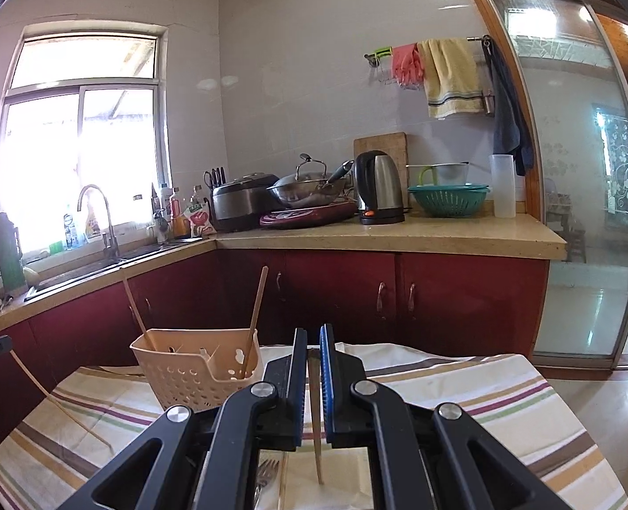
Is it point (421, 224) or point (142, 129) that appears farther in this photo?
point (142, 129)

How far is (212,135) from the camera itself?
164.3cm

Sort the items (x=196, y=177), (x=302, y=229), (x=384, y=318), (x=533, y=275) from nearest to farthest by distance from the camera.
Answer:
(x=533, y=275) → (x=384, y=318) → (x=302, y=229) → (x=196, y=177)

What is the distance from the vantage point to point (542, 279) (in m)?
0.443

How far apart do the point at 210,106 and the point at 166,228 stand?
37.85 inches

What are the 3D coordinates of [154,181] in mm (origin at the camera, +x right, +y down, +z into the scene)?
(-985, -470, 1431)

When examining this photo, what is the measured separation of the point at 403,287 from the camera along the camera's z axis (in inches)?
25.40

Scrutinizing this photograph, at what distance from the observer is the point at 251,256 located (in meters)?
0.941

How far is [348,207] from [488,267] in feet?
2.099

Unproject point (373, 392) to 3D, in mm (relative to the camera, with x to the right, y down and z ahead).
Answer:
(17, 39, 68)

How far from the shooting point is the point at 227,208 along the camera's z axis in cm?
113.9

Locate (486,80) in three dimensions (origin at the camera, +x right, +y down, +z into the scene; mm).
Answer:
(687, -710, 753)

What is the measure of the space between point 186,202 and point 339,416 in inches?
57.74

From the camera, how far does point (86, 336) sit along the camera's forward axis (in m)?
0.594

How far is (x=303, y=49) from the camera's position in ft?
3.961

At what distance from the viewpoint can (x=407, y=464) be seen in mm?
42

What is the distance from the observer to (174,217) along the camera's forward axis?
4.187 ft

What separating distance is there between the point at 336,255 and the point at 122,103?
64.57 inches

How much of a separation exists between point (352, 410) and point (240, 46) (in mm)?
2121

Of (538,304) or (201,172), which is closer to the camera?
(538,304)

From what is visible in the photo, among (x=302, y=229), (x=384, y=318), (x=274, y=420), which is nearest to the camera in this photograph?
(x=274, y=420)

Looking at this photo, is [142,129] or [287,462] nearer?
[287,462]

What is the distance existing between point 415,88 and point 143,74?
66.46 inches
